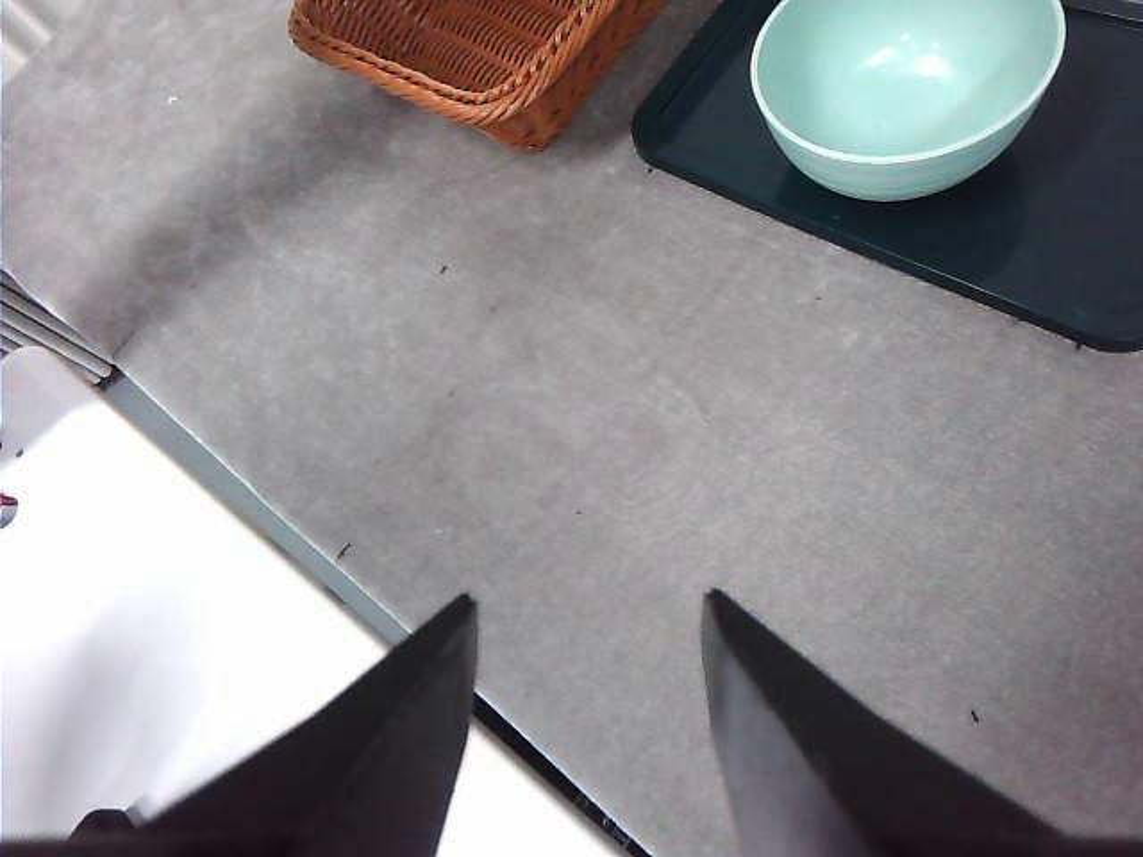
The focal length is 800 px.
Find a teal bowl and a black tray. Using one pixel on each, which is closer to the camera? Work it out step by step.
Teal bowl: at (890, 99), depth ~ 38.5 cm
Black tray: at (1038, 236), depth ~ 33.7 cm
Depths: 33.7 < 38.5
Answer: black tray
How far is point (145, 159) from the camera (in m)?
0.555
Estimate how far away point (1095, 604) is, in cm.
28.1
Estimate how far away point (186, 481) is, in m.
0.429
